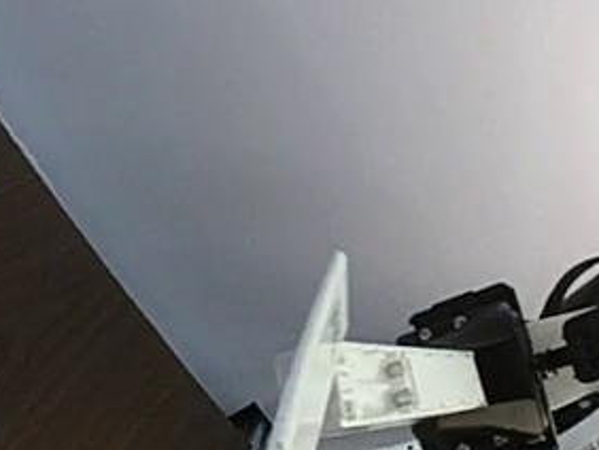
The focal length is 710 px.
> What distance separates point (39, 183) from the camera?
roughly 751 mm
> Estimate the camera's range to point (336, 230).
roughly 818 mm
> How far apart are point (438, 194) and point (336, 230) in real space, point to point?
roughly 123 mm
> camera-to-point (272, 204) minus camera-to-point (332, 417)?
roughly 596 mm
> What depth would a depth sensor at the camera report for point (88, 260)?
roughly 751 mm
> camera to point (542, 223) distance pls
roughly 800 mm
